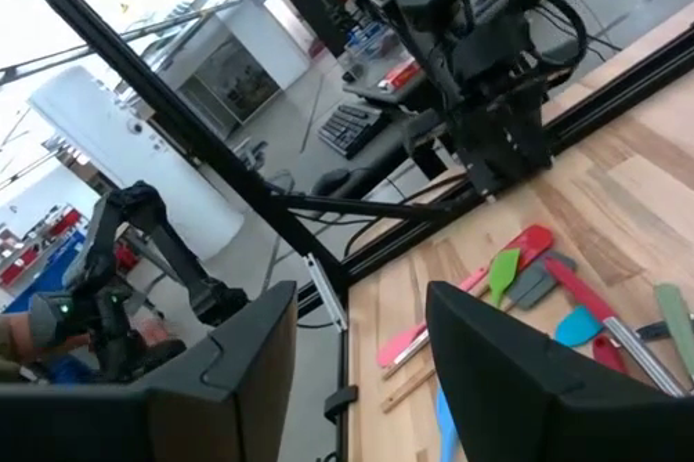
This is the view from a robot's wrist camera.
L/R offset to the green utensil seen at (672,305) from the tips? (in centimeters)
It comes to 31.9 cm right.

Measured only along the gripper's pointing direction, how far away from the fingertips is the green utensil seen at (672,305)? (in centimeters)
Around 26.8 cm to go.

